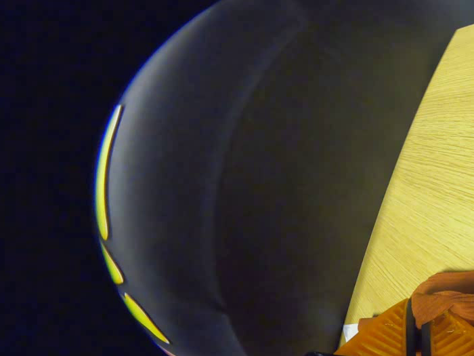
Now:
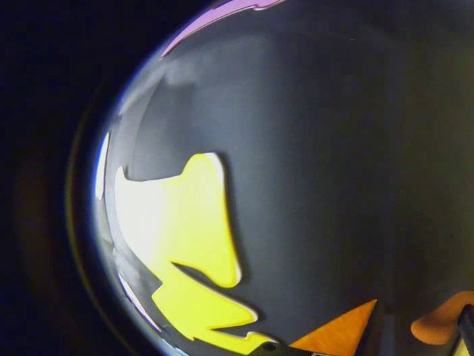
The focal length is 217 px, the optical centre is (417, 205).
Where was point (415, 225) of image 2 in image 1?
[250, 222]
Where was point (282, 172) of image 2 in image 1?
[147, 141]
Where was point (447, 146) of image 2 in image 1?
[308, 133]
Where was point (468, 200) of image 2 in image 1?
[326, 203]
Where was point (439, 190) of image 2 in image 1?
[285, 185]
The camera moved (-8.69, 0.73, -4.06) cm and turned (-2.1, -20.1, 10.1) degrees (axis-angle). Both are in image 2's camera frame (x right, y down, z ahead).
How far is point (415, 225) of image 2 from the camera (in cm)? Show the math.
Same point in image 1: (250, 222)
Lens distortion: too large to triangulate
Estimated depth ≈ 24.8 cm
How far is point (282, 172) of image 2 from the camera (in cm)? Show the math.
Same point in image 1: (147, 141)
Lens distortion: too large to triangulate
Estimated depth ≈ 16.4 cm
